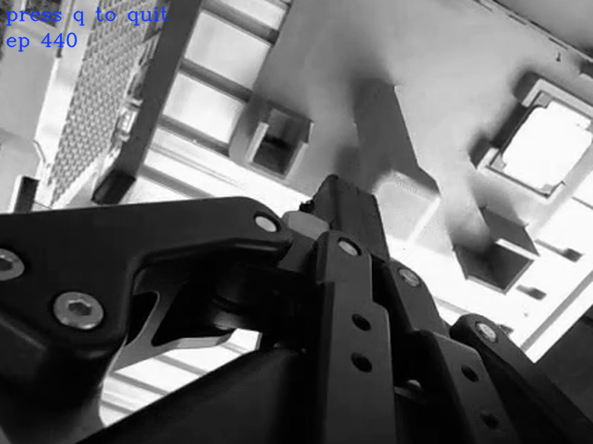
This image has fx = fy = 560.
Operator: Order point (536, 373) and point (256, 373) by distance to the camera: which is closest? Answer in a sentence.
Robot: Of point (256, 373) and point (536, 373), the one nearer the lens is point (256, 373).
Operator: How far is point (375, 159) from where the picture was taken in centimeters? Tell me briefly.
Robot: The camera is separated from point (375, 159) by 24.9 centimetres.
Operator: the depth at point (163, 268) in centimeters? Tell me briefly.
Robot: The camera sees point (163, 268) at a depth of 9.6 centimetres.
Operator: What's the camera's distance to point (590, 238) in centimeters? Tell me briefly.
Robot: Point (590, 238) appears at a camera distance of 39.0 centimetres.
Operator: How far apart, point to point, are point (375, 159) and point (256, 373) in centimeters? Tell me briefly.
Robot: The estimated distance from point (256, 373) to point (375, 159) is 17.8 centimetres.
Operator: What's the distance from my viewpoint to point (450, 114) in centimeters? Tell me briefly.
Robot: The depth at point (450, 114) is 34.5 centimetres.
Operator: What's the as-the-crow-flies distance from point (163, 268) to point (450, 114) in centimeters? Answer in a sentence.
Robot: Point (450, 114) lies at a distance from point (163, 268) of about 28.6 centimetres.
